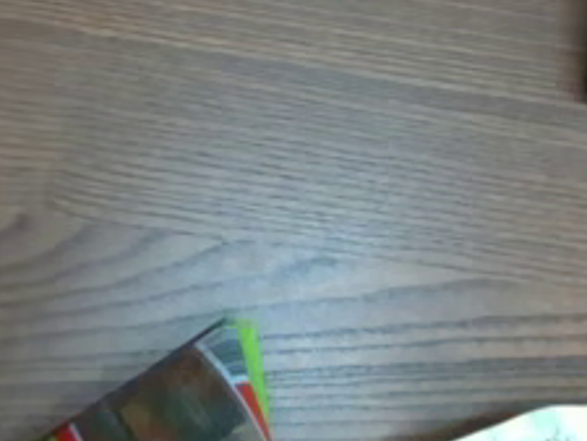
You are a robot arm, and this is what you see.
What is the distance between the spot at (280,236) and the spot at (108,123), measured point to point? Report lengths in inches. No need to be exact. -> About 4 in.
How far is the spot at (515,105) from me, looking through this camera? Report lengths in inches. No need to be exact. -> About 18 in.
How much distance separates the camera from the spot at (366,249)? Report lengths in inches. No need to be exact. -> About 16 in.
How far from the camera would you say the spot at (470,84) is? Report lengths in inches. No need to be exact. -> About 17 in.
Find the distance between the spot at (108,123) and the camera. Report lengths in inches. No need to be exact. -> About 16 in.
Depth of the spot at (280,236) from the viewer? Report lengths in inches. No need to be exact. -> About 16 in.
Estimate the distance that separates the spot at (157,3) and the spot at (515,105). Report lengths in inches. No need to be exact. -> About 7 in.
Next, the distance between the spot at (470,84) and the spot at (374,408). Report lengths in inches. No need to be exact. -> About 7 in.
